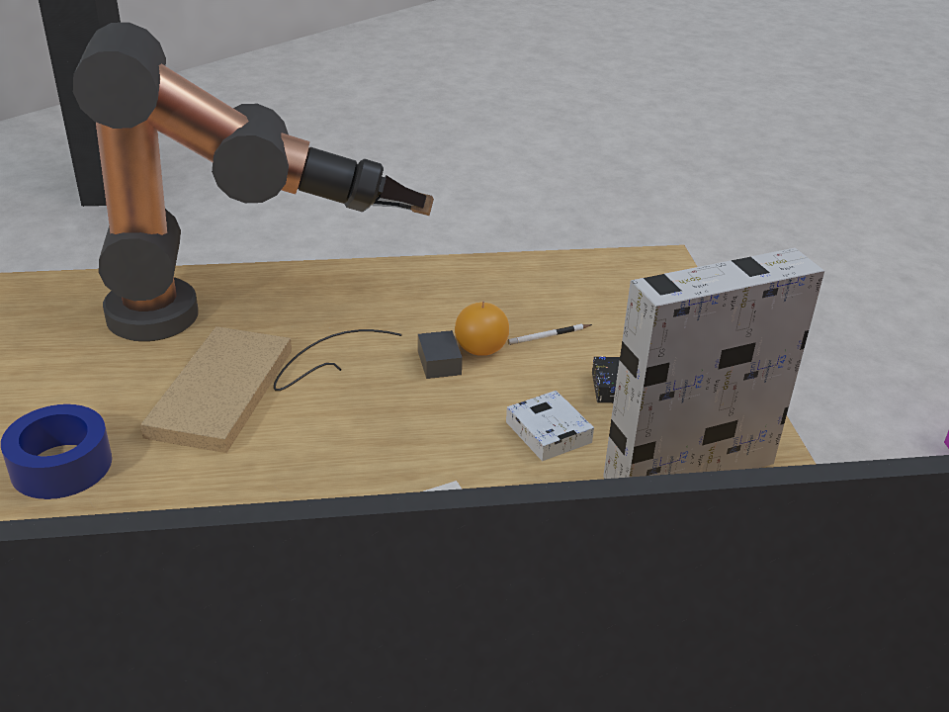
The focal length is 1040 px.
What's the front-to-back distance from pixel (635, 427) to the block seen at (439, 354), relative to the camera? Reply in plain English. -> Seen from the camera, the block seen at (439, 354) lies further off than pixel (635, 427) by about 0.25 m.
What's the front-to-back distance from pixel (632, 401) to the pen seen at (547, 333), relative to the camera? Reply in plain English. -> Seen from the camera, the pen seen at (547, 333) lies further off than pixel (632, 401) by about 0.34 m.
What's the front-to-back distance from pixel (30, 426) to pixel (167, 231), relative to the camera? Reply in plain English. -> Seen from the camera, pixel (167, 231) lies further off than pixel (30, 426) by about 0.20 m.
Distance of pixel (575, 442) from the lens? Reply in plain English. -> Pixel (575, 442) lies at roughly 1.28 m from the camera.
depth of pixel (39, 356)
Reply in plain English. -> From the lens, pixel (39, 356) is about 1.41 m away.
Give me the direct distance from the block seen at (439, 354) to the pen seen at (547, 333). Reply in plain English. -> The actual distance between the block seen at (439, 354) and the pen seen at (547, 333) is close to 0.18 m.
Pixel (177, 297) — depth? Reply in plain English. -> The distance between the camera and pixel (177, 297) comes out to 1.48 m.
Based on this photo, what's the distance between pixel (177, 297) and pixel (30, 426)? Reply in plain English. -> Measured point to point, pixel (177, 297) and pixel (30, 426) are 0.32 m apart.
